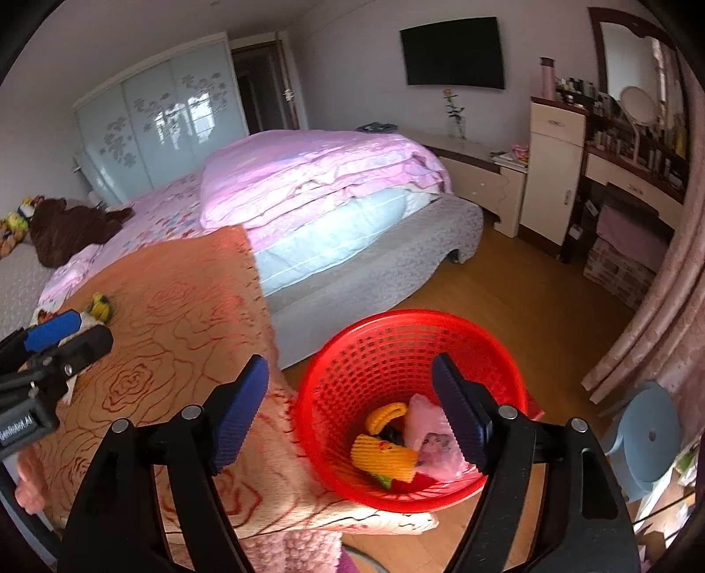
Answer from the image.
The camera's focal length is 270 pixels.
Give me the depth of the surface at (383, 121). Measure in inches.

Around 92.2 inches.

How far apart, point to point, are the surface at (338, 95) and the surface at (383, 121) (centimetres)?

Around 91.8 centimetres, point to point.

